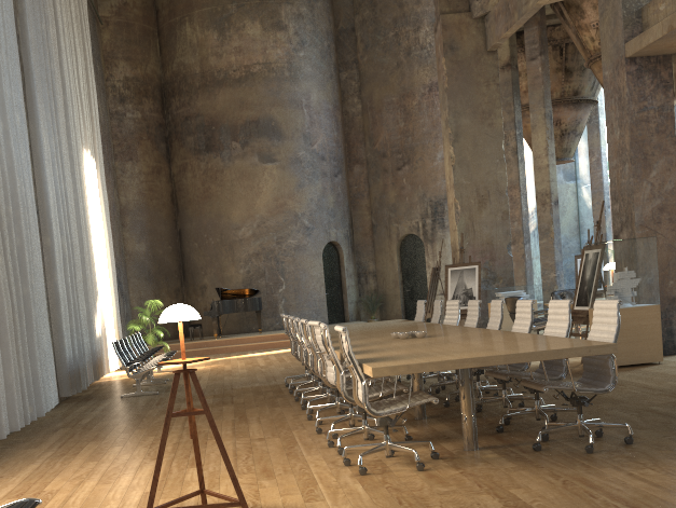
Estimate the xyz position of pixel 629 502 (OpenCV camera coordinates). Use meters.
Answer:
(1.56, 1.33, 5.08)

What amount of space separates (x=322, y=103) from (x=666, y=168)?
589 inches

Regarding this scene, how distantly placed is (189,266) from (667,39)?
16940 mm

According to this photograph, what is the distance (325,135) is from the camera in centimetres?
2668

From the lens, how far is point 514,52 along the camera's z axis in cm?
2104

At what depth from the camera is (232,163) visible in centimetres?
2573

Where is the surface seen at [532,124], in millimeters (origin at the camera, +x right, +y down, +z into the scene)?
(3716, -2445, 19146)

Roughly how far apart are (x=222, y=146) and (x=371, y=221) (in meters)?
4.99

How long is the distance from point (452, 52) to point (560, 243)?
4.36m

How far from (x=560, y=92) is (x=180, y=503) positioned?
17445mm

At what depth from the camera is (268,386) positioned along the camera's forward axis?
1333 cm

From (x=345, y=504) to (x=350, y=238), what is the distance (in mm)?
21975

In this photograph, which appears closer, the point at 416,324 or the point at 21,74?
the point at 416,324

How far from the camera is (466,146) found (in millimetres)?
19708

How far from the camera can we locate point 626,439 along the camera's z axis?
6718 millimetres

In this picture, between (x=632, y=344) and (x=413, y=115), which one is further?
(x=413, y=115)

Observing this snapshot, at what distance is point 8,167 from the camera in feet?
37.1

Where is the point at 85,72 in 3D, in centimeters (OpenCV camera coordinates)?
(-526, -374, 2002)

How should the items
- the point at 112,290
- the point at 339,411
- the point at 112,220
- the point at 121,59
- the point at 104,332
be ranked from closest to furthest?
the point at 339,411 → the point at 104,332 → the point at 112,290 → the point at 112,220 → the point at 121,59

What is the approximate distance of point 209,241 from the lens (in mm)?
25995

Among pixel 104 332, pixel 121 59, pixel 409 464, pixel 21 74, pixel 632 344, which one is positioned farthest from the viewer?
pixel 121 59

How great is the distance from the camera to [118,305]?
69.4ft

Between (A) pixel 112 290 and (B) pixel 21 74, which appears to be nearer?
(B) pixel 21 74
